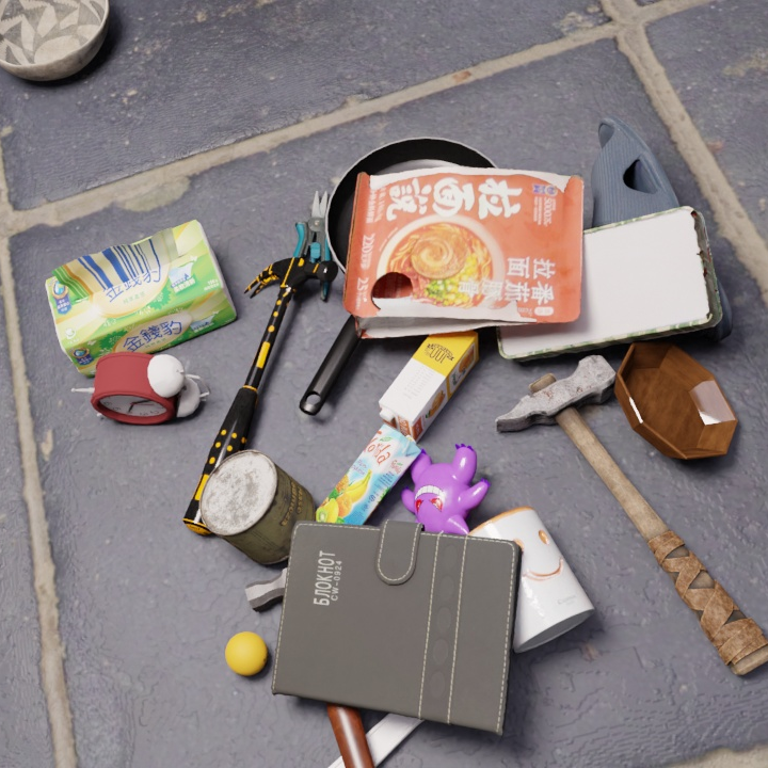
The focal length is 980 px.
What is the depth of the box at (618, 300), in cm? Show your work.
Edges: (498, 328), (719, 289)
Actual span ≈ 21.8 cm
Apparent span = √((719 − 498)² + (328 − 289)²) = 224 px
Depth = focal length × actual span ÷ apparent span = 980 × 21.8 ÷ 224 = 95.4 cm
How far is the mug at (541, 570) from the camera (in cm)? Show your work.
Edges: (506, 510), (557, 637)
Actual span ≈ 12.3 cm
Apparent span = √((557 − 506)² + (637 − 510)²) = 137 px
Depth = focal length × actual span ÷ apparent span = 980 × 12.3 ÷ 137 = 88.0 cm
